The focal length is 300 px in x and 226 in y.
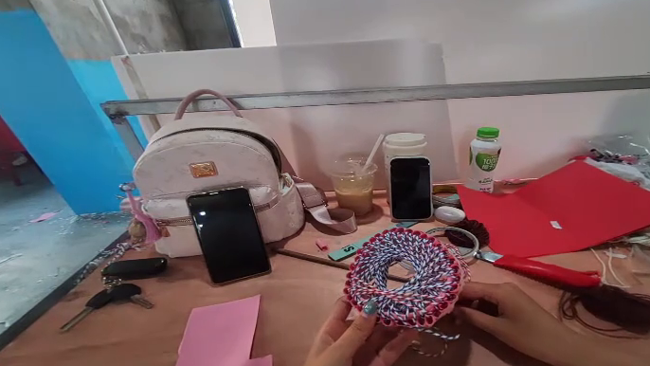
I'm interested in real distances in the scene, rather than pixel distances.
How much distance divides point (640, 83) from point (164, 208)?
0.926m

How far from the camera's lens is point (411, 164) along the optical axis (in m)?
0.756

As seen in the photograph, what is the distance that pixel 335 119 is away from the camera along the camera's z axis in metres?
0.616

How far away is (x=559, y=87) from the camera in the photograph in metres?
0.517

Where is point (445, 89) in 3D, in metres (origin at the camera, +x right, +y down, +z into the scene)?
(0.223, -0.229, 0.509)

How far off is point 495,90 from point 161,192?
586 millimetres

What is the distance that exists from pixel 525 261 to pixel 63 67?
2.312m

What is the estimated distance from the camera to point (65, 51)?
1702 mm

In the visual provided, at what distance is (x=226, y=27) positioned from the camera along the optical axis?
3.277m

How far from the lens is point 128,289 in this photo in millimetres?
470

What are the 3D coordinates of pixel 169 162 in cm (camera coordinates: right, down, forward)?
(-19.9, -3.8, 43.0)

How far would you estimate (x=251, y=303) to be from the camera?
1.338 feet

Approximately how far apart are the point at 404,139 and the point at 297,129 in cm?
23.7

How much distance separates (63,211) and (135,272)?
307.7 cm

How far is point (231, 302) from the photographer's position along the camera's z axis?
415 millimetres

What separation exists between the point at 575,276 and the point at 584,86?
509 mm

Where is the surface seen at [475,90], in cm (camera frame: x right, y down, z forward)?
(27.4, -22.2, 49.5)

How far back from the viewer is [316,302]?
38.9 cm
